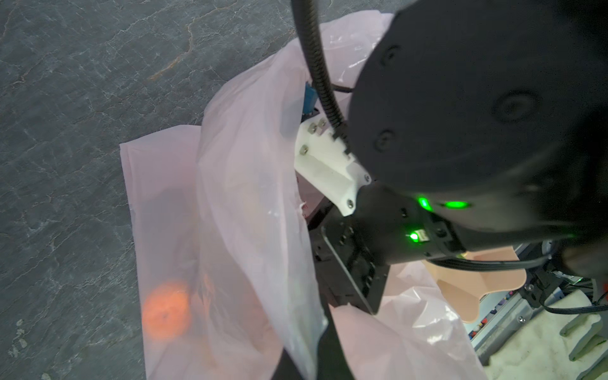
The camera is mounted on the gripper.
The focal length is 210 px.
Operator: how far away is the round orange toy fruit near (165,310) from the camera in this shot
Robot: Close to 26.7 centimetres.
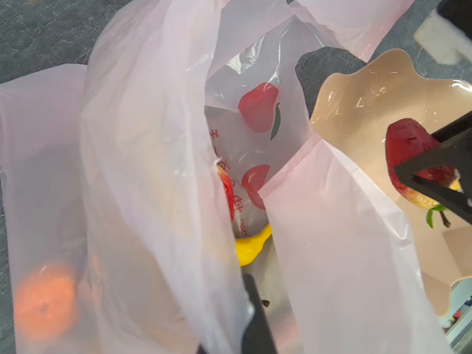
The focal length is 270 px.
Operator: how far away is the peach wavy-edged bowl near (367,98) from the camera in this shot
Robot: Close to 33.3 centimetres.
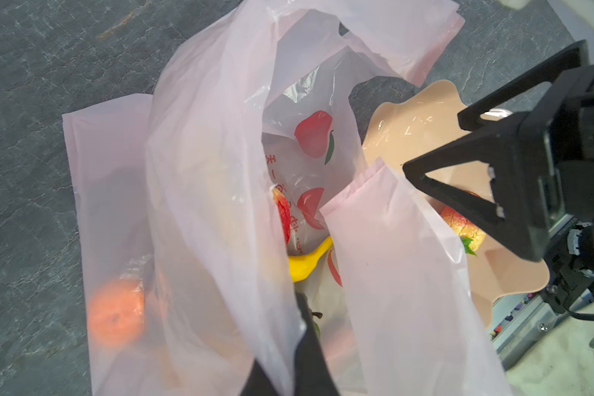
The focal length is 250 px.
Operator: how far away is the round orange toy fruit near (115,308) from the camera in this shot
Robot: Close to 26.6 centimetres.
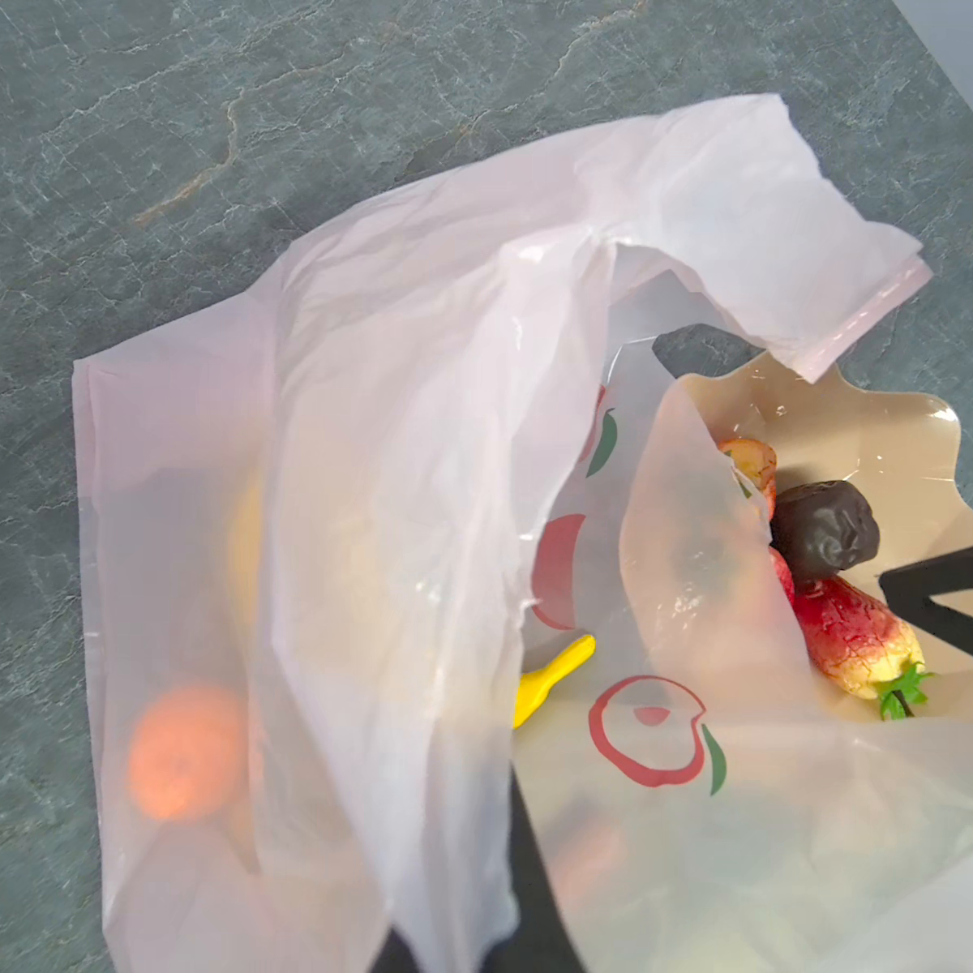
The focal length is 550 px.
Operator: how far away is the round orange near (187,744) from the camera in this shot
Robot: Close to 28.1 centimetres.
